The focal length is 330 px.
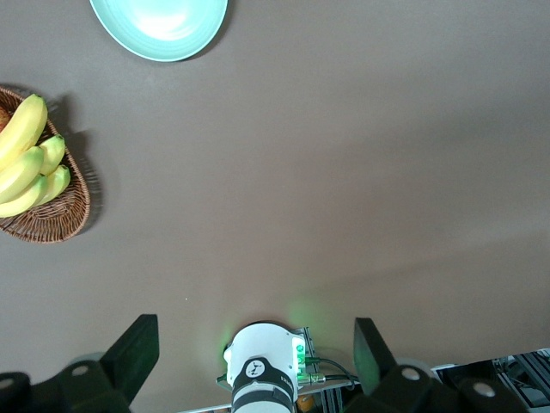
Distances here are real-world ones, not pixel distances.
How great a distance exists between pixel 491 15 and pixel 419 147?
0.714ft

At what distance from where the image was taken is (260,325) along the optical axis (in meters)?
0.728

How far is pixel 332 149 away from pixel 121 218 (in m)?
0.412

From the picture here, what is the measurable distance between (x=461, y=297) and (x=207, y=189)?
1.923 ft

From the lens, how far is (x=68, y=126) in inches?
22.03

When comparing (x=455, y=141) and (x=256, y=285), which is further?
(x=256, y=285)

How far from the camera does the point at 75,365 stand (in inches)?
4.16

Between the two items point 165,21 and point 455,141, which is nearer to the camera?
point 165,21

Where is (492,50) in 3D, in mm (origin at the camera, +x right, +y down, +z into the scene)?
(341, -253, 523)

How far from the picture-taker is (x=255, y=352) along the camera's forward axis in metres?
0.686

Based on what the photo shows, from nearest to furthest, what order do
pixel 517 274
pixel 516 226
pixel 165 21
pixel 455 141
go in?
pixel 165 21, pixel 455 141, pixel 516 226, pixel 517 274

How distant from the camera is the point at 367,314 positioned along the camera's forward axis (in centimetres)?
73.4

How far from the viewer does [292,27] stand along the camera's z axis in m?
0.505

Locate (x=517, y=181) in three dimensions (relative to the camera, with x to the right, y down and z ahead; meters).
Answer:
(0.447, -0.052, 0.614)

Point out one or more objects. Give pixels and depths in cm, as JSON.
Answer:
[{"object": "plate", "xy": [159, 27], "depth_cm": 49.7}, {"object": "basket", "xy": [51, 215], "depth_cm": 61.7}]

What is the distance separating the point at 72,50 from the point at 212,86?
0.220m

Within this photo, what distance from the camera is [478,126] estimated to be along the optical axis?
0.571 meters

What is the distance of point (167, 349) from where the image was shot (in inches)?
30.13
